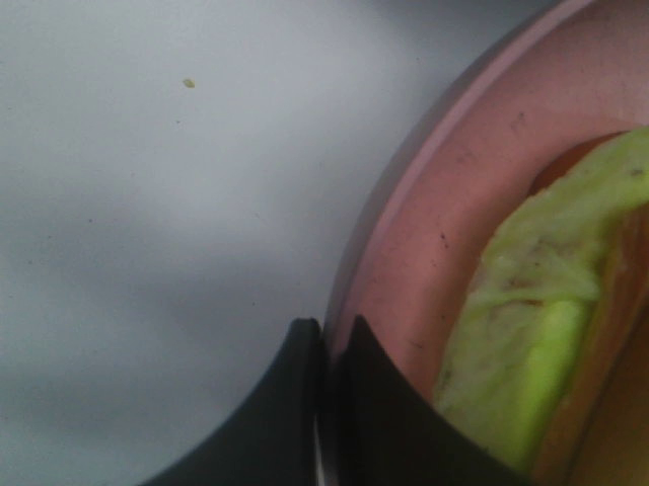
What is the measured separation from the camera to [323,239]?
0.781 feet

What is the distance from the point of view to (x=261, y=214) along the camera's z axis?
223 mm

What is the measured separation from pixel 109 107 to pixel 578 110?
0.16 metres

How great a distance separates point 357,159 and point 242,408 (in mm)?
167

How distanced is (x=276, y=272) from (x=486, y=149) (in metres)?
0.13

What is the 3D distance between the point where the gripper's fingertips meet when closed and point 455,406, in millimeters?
35

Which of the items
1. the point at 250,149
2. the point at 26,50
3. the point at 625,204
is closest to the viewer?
the point at 625,204

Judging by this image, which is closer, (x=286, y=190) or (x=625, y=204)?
(x=625, y=204)

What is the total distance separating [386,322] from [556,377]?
4.1 centimetres

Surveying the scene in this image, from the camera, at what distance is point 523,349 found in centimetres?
12.0

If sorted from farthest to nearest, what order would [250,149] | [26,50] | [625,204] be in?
[250,149], [26,50], [625,204]

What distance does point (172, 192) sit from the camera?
0.21m

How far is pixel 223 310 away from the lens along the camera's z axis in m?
0.23

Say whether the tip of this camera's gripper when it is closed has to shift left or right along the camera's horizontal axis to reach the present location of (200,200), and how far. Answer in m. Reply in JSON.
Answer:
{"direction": "left", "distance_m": 0.052}

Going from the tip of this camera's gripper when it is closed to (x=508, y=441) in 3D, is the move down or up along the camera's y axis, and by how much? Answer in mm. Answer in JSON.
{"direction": "down", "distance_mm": 19}

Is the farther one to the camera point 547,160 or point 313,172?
point 313,172

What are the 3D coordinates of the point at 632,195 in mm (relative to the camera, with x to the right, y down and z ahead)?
(73, -7, 121)

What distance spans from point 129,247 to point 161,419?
84mm

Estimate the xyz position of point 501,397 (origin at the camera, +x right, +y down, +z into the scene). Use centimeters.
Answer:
(4.2, 4.1, 12.1)

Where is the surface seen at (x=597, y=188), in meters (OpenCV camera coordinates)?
(0.066, -0.008, 0.124)

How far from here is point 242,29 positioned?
201 millimetres

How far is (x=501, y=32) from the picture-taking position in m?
0.24

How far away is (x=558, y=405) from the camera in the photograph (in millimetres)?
119

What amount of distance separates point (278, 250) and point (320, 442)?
132 mm

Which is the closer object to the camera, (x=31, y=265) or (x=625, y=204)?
(x=625, y=204)

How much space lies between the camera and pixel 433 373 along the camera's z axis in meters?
0.14

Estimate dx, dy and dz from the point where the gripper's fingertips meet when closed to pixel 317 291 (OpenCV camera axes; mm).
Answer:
(-3, 1, 124)
